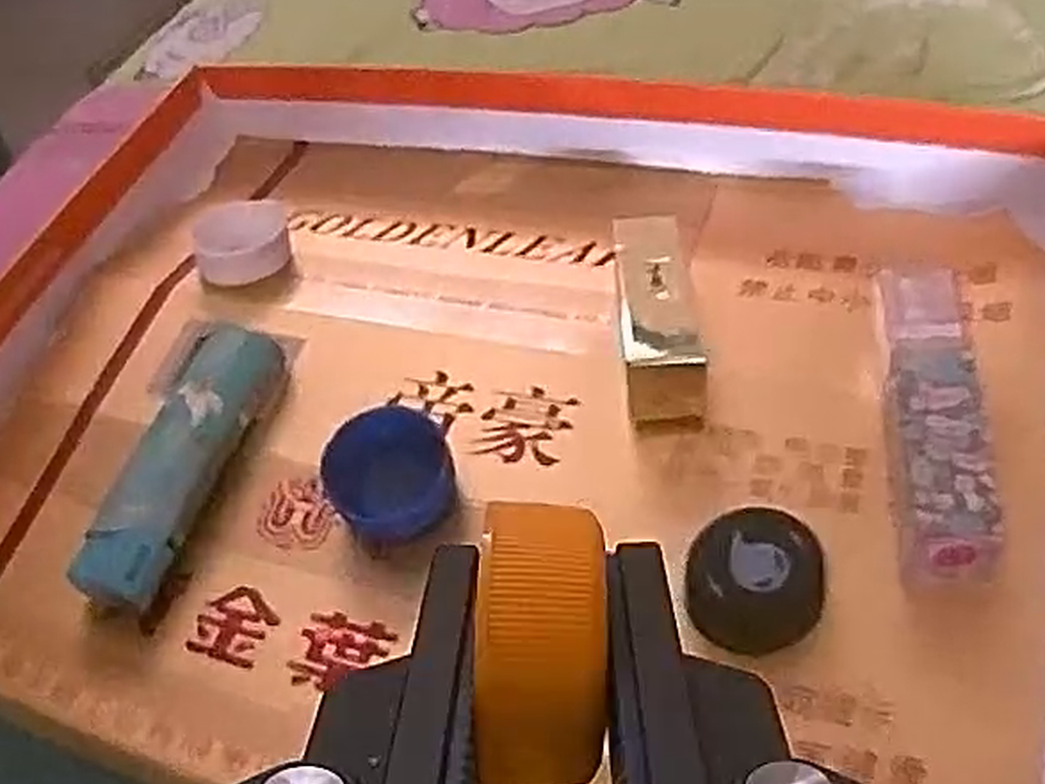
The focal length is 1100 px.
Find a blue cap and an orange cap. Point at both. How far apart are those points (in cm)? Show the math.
Blue cap: pixel (390, 469), depth ≈ 24.7 cm
Orange cap: pixel (545, 644), depth ≈ 9.8 cm
Offset in the image plane ≈ 3.8 cm
Depth offset = 24.7 - 9.8 = 14.9 cm
Straight-line distance = sqrt(offset in the image plane^2 + depth offset^2) = sqrt(3.8^2 + 14.9^2) = 15.4 cm
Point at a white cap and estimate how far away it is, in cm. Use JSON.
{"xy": [243, 243], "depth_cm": 31.8}
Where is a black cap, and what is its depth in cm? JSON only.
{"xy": [755, 581], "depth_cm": 21.2}
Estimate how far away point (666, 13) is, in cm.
42.3
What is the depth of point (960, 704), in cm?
19.8
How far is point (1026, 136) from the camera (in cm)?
28.7
